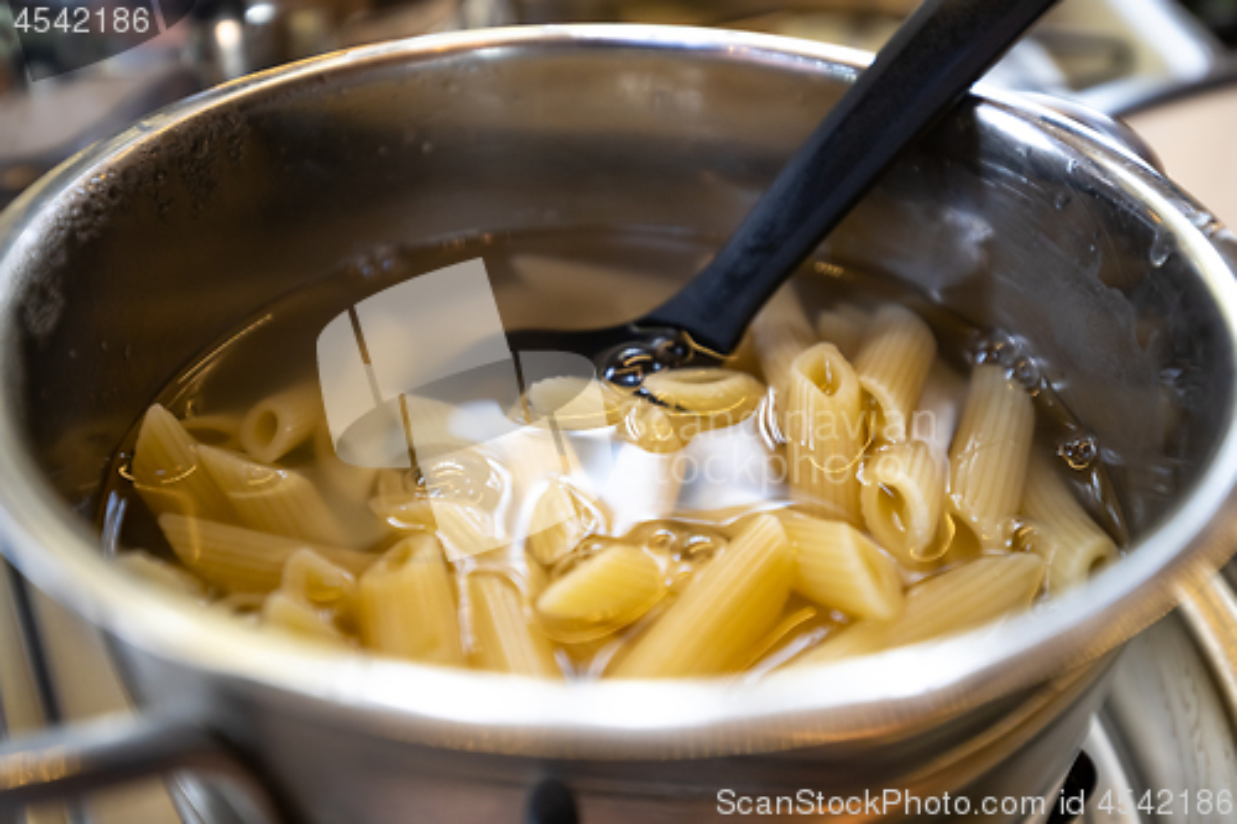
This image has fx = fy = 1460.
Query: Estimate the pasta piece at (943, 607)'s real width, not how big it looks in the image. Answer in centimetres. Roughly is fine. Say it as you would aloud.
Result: one centimetre
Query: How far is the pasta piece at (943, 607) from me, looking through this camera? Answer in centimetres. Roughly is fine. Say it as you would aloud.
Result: twenty-three centimetres
